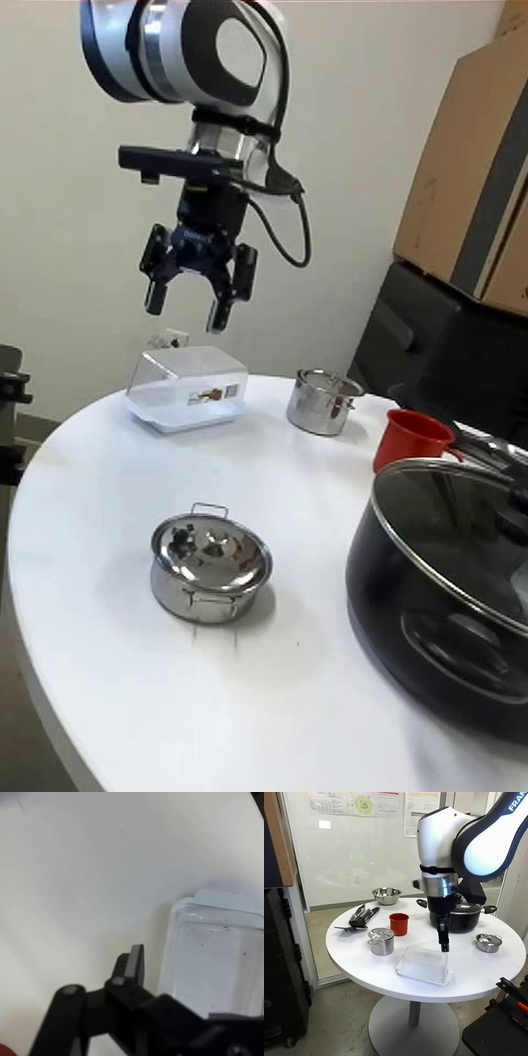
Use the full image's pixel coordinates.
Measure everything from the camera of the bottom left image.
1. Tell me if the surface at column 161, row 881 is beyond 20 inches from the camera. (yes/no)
no
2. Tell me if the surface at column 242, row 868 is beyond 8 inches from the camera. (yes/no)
yes
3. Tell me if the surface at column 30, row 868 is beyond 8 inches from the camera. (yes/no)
yes
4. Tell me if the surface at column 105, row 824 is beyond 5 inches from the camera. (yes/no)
yes
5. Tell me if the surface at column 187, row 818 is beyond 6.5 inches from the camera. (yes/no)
yes
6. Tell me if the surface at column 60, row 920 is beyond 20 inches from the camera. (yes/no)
no
